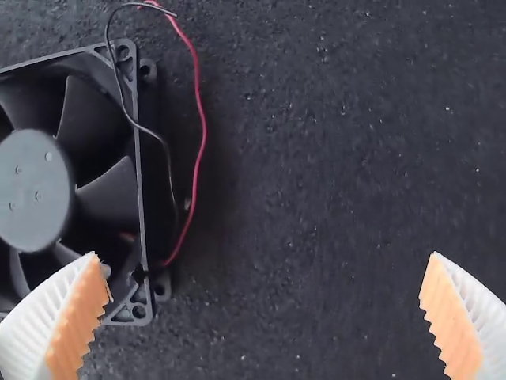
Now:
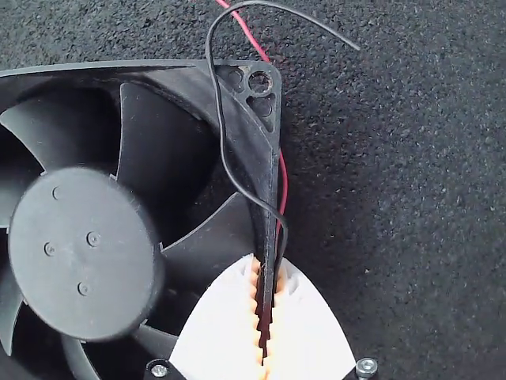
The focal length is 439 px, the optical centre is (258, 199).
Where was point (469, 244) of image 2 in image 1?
[327, 147]
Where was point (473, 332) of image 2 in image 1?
[358, 227]
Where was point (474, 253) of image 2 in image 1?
[335, 154]
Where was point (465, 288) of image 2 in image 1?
[334, 186]
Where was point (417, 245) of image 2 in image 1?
[276, 154]
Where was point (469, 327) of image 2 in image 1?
[351, 222]
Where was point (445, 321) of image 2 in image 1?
[323, 218]
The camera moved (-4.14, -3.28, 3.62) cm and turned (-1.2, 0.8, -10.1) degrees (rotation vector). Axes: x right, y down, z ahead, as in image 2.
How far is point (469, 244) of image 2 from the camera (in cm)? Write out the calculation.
Same point in image 1: (327, 147)
Lens distortion: too large to triangulate
Estimated depth ~ 12.6 cm
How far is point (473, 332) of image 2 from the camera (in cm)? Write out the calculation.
Same point in image 1: (358, 227)
Lens distortion: too large to triangulate
Estimated depth ~ 12.8 cm
